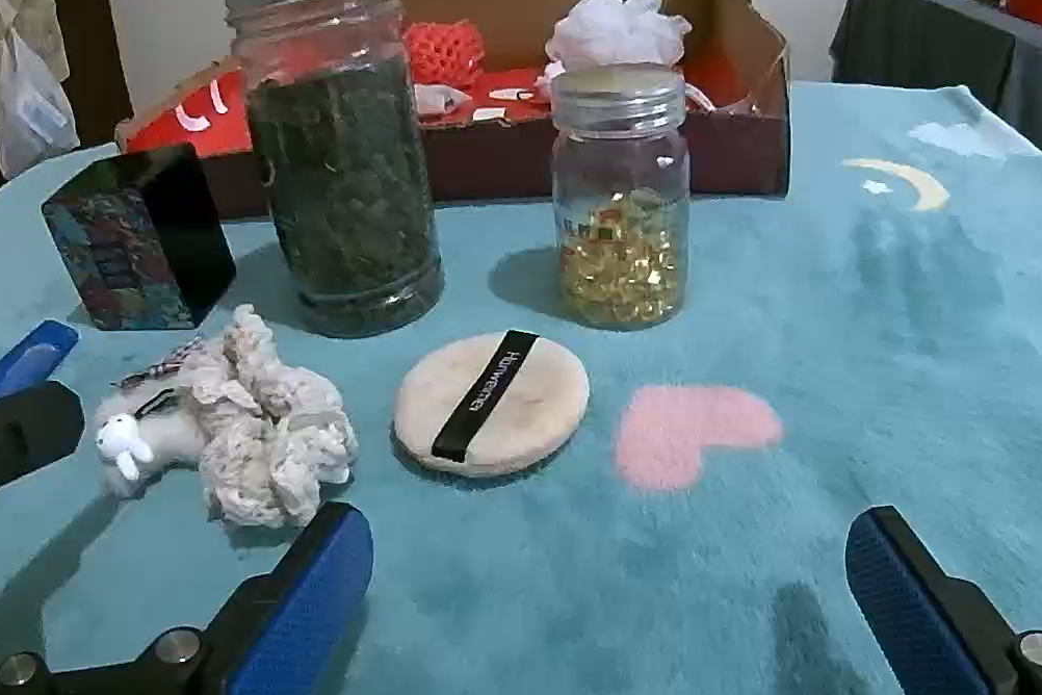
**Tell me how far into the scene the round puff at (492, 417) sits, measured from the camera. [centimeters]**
15.8 cm.

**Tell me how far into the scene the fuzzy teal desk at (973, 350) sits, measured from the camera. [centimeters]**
18.8 cm.

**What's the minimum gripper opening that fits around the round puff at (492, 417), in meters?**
0.052 m.

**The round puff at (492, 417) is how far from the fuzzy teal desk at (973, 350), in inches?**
6.1 in.

